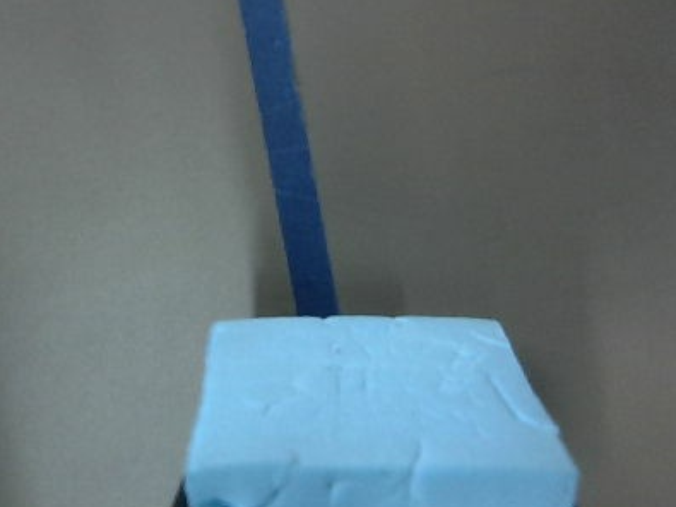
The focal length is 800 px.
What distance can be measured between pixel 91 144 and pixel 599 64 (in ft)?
0.385

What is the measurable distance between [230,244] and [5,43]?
70mm

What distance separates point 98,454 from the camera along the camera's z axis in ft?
0.659

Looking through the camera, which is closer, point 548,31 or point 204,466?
point 204,466

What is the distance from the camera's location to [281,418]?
0.128m

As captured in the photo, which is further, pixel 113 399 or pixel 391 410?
pixel 113 399

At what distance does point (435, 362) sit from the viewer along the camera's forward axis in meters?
0.151

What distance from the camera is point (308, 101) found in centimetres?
18.0

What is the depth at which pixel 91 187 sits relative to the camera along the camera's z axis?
0.186m

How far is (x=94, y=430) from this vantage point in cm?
19.9

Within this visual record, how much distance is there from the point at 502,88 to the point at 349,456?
3.82 inches

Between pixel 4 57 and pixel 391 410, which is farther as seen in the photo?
pixel 4 57

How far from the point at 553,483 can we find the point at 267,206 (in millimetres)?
94

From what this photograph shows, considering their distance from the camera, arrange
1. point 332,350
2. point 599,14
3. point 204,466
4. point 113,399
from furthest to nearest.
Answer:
point 113,399, point 599,14, point 332,350, point 204,466

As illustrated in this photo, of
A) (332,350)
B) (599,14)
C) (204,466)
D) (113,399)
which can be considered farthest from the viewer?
(113,399)

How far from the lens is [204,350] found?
7.65 inches

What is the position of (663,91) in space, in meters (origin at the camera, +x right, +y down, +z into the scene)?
(0.072, -0.036, 0.179)

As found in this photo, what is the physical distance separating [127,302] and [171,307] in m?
0.011

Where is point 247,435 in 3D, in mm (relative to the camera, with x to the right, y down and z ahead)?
(-14, 28, 123)

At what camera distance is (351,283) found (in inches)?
7.47

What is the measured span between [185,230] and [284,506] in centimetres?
8.7

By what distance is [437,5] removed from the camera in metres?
0.175

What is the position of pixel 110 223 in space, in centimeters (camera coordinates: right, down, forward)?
(-5.4, -0.7, 18.7)
